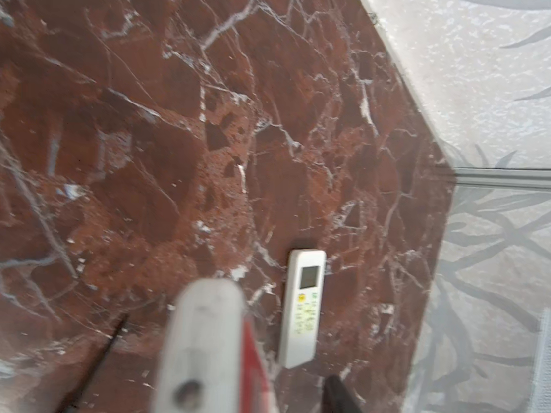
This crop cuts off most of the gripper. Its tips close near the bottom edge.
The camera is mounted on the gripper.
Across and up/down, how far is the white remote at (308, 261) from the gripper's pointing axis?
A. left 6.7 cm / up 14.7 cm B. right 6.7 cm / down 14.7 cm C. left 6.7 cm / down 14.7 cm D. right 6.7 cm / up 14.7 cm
B. right 6.7 cm / down 14.7 cm
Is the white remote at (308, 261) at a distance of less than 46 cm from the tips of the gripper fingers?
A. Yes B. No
A. Yes
